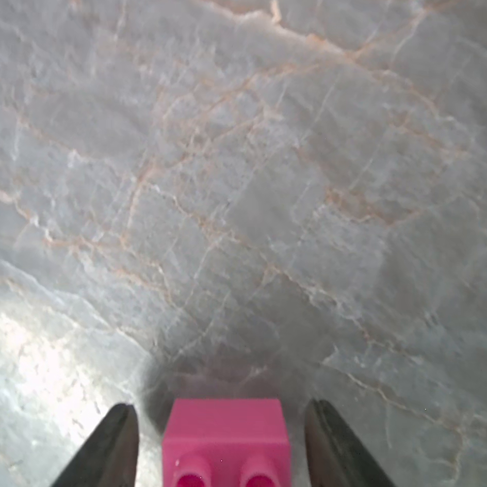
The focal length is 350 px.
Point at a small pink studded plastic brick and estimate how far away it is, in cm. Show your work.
Location: (225, 443)
Edge pixels: (163, 465), (290, 465)
Apparent size = 290 - 163 = 127 px
True size ≈ 3.1 cm
Distance from the camera = focal length × true size / apparent size = 350 × 3.1 / 127 = 8.5 cm
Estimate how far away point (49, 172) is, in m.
0.10
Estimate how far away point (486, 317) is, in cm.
10.0
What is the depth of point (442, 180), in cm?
9.9
